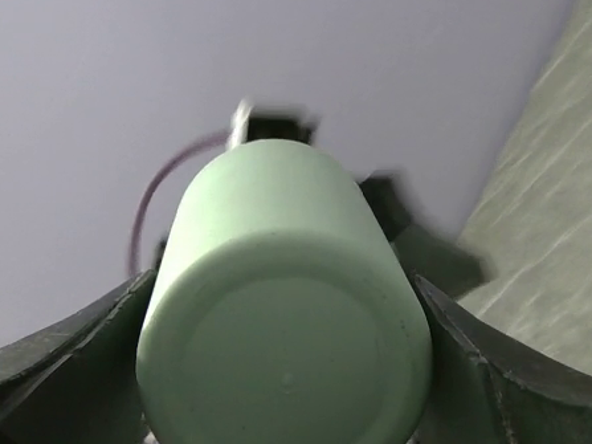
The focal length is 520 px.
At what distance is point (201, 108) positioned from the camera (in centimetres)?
68.4

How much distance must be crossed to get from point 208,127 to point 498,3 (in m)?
0.430

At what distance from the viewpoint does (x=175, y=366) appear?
0.329 feet

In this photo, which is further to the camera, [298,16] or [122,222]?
[122,222]

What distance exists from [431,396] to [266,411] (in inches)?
1.42

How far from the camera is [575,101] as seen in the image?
0.658 metres

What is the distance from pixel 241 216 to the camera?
106mm

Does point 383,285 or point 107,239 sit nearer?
point 383,285

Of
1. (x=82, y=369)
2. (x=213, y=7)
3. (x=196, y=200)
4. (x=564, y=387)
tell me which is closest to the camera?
(x=564, y=387)

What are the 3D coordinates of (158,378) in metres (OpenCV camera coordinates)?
(-0.027, 0.030, 0.101)

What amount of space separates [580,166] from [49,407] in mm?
666

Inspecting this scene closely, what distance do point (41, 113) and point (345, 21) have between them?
40.5 cm

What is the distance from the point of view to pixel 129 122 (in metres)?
0.675

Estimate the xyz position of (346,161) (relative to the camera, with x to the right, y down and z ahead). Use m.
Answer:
(0.072, -0.087, 0.746)

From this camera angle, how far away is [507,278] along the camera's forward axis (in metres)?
0.688

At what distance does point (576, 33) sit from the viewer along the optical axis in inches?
27.11

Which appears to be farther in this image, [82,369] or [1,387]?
[82,369]

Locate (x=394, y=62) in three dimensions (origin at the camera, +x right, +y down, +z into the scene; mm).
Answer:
(134, -217, 708)

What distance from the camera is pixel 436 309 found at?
0.112m

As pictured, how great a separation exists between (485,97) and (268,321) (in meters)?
0.734

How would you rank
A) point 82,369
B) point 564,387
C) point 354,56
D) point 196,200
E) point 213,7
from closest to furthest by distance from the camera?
point 564,387, point 82,369, point 196,200, point 213,7, point 354,56

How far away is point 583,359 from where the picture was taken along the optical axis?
21.52 inches

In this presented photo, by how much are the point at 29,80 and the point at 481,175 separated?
0.638 metres
